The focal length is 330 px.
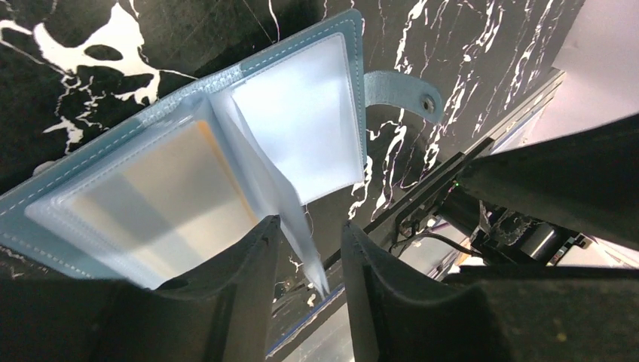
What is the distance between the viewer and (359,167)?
0.201 metres

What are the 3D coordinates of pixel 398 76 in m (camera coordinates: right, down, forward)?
(0.052, -0.066, 0.199)

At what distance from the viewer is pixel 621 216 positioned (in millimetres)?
109

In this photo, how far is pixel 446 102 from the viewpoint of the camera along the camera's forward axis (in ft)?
0.954

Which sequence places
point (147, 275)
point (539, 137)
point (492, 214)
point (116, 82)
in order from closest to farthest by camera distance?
point (116, 82)
point (147, 275)
point (492, 214)
point (539, 137)

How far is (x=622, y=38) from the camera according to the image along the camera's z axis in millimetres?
431

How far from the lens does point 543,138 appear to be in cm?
59.8

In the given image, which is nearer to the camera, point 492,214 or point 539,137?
point 492,214

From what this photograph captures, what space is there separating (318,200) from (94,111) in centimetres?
15.6

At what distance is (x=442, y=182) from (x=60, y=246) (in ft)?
1.227

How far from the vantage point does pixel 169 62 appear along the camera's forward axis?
0.116 metres

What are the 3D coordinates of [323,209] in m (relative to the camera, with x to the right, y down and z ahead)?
(0.008, 0.019, 0.252)

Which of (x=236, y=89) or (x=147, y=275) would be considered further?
(x=147, y=275)

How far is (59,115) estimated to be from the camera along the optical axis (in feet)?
0.337

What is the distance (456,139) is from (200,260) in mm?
304

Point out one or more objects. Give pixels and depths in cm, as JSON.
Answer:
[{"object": "orange-tan credit card", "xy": [174, 188], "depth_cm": 13.4}]

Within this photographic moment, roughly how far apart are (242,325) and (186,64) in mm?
93

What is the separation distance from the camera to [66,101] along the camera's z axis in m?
0.102
